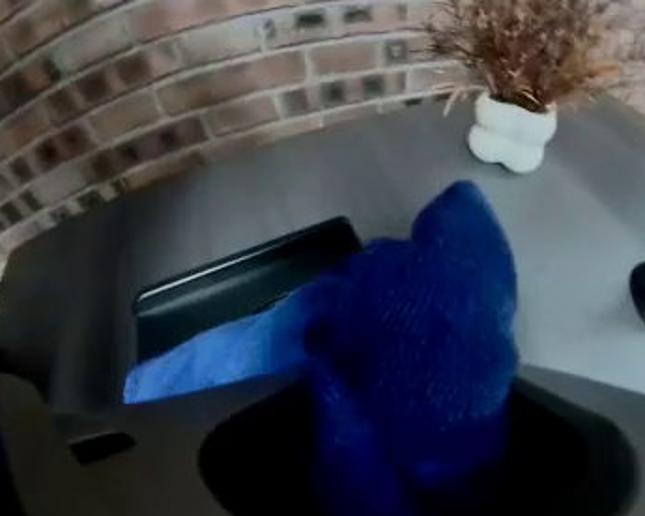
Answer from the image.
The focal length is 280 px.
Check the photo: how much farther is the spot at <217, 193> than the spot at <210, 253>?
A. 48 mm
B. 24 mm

A

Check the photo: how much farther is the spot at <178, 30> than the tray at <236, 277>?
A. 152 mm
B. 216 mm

A

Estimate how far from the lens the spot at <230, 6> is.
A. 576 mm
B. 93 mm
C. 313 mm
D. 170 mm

C

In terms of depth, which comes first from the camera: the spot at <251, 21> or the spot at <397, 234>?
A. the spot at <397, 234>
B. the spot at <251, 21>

A

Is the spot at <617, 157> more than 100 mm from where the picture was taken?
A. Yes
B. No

A

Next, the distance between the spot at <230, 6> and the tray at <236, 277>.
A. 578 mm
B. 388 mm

B

